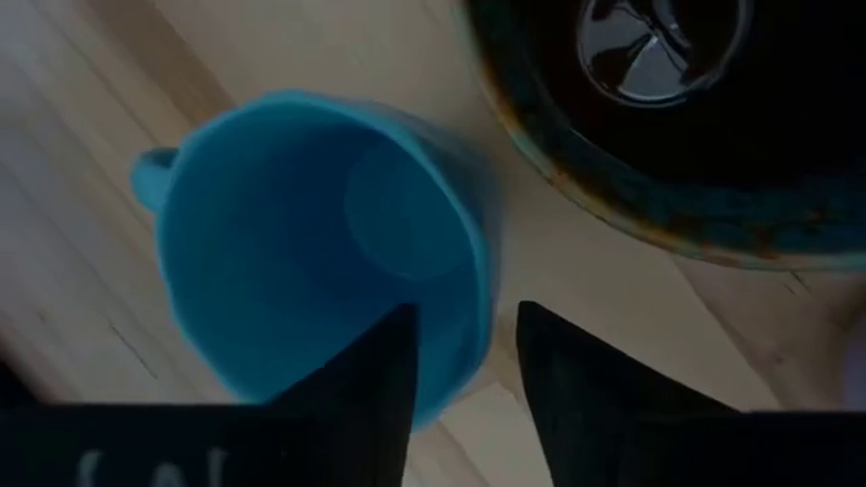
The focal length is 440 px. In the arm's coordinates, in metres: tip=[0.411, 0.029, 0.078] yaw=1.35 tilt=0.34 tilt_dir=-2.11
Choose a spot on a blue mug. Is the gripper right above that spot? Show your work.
Blue mug: pixel (320, 198)
Where the gripper would land: (476, 324)
Offset right in the image ≈ -0.074 m
Offset up in the image ≈ 0.023 m
Image right, in the arm's axes = (cos(yaw), sin(yaw)) = (cos(1.35), sin(1.35)) = (0.219, 0.976)
Image up, in the arm's axes = (-sin(yaw), cos(yaw)) = (-0.976, 0.219)
Move = offset right × image right + offset up × image up = -0.074 × (0.219, 0.976) + 0.023 × (-0.976, 0.219) = (-0.039, -0.067) m
New position = tip + move = (0.411, 0.029) + (-0.039, -0.067) = (0.372, -0.038) m
Distance to move = √((-0.039)² + (-0.067)²) = 0.078 m
Lined up (within 0.02 m)? 0.078 ≥ 0.02, so no
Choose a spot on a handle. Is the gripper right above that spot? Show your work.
Handle: pixel (152, 169)
Where the gripper would land: (476, 324)
Offset right in the image ≈ -0.088 m
Offset up in the image ≈ 0.038 m
Image right, in the arm's axes = (cos(yaw), sin(yaw)) = (cos(1.35), sin(1.35)) = (0.219, 0.976)
Image up, in the arm's axes = (-sin(yaw), cos(yaw)) = (-0.976, 0.219)
Move = offset right × image right + offset up × image up = -0.088 × (0.219, 0.976) + 0.038 × (-0.976, 0.219) = (-0.056, -0.078) m
New position = tip + move = (0.411, 0.029) + (-0.056, -0.078) = (0.355, -0.049) m
Distance to move = √((-0.056)² + (-0.078)²) = 0.096 m
Lined up (within 0.02 m)? 0.096 ≥ 0.02, so no
